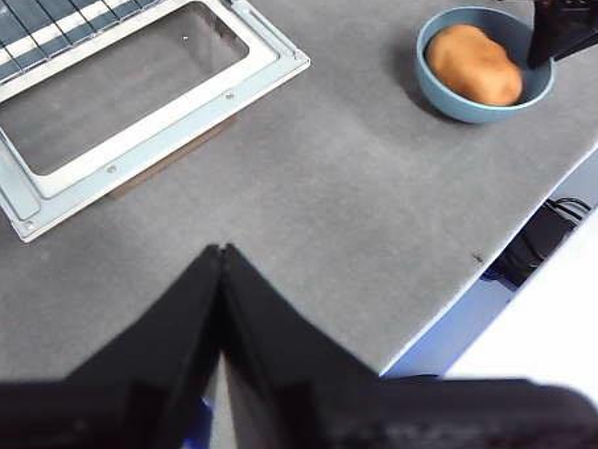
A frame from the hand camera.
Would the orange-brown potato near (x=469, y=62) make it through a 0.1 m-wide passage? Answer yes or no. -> Yes
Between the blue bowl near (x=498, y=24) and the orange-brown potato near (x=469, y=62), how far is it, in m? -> 0.066 m
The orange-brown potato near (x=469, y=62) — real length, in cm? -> 9.3 cm
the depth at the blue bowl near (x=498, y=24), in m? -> 0.578 m
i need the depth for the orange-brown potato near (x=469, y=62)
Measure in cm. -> 54.5 cm
